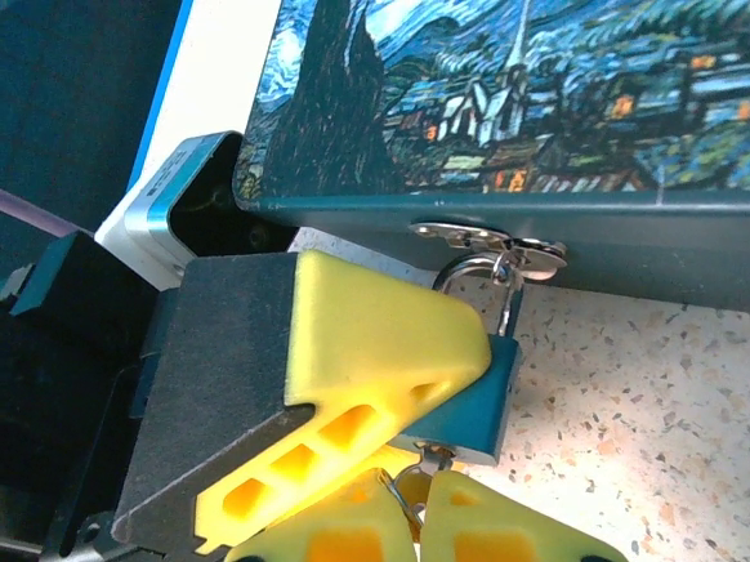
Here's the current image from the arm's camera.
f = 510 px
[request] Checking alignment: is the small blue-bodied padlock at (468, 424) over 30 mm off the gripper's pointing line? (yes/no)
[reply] No.
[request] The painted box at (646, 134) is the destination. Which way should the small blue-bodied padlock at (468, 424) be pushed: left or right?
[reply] Right.
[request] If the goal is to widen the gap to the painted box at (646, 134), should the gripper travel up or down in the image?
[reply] Down.
